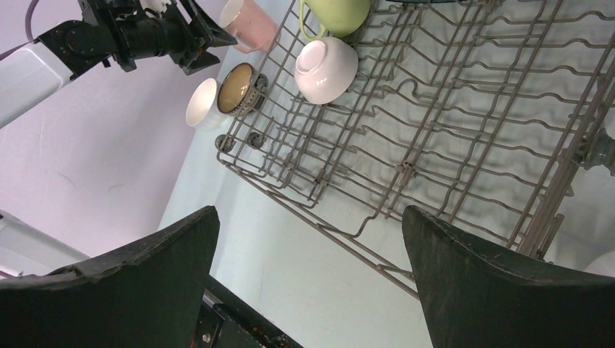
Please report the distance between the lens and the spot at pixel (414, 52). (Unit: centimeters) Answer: 43.4 cm
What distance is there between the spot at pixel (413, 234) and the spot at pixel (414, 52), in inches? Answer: 14.8 in
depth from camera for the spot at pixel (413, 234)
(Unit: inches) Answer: 5.2 in
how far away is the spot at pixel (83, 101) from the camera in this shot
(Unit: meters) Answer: 0.673 m
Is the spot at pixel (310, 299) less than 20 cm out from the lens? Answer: no
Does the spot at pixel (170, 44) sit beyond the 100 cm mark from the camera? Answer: no
